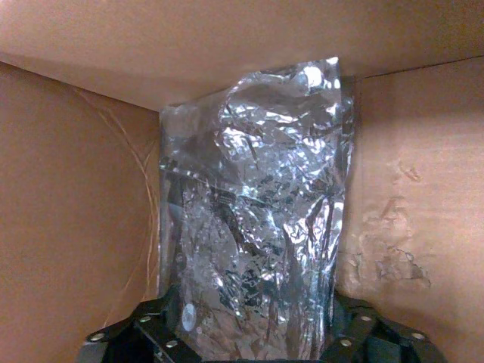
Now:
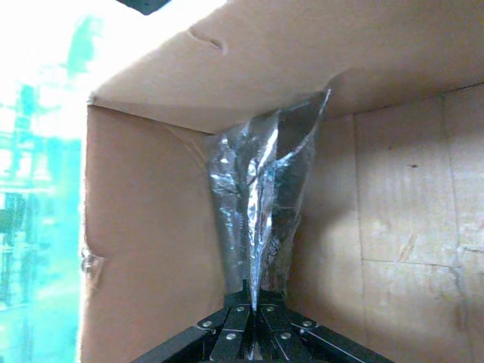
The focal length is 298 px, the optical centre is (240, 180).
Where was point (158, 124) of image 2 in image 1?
[64, 84]
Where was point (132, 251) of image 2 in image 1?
[21, 223]
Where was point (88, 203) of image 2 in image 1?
out of view
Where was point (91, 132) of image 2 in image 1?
out of view
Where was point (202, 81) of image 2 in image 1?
[94, 33]
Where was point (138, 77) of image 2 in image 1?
[12, 18]
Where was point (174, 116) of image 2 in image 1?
[81, 77]
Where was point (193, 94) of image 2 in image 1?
[90, 49]
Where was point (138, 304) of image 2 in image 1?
[25, 281]
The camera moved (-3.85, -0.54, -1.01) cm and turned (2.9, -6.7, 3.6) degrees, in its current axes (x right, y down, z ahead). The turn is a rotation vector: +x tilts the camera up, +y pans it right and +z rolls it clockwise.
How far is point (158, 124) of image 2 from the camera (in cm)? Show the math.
Match in image 1: (64, 84)
Lens distortion: small
Without the rotation = (64, 84) rotated by (-2.9, 6.7, -3.6) degrees = (105, 115)
Parallax in x = 105 - 158 = -53 px
Pixels from centre = 105 - 240 = -135 px
Depth = (focal length · move right - pixels from centre · move ahead) / parallax = (298 · (-3.85) - (-135) · (-1.01)) / (-53) = (-1147.3 - 136.35) / (-53) = -1283.65 / (-53) = 24.2 cm
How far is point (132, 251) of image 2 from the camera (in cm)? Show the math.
Match in image 1: (21, 223)
Lens distortion: small
Without the rotation = (21, 223) rotated by (-2.9, 6.7, -3.6) degrees = (72, 247)
Parallax in x = 72 - 132 = -60 px
Pixels from centre = 72 - 240 = -168 px
Depth = (focal length · move right - pixels from centre · move ahead) / parallax = (298 · (-3.85) - (-168) · (-1.01)) / (-60) = (-1147.3 - 169.68) / (-60) = -1316.98 / (-60) = 21.9 cm
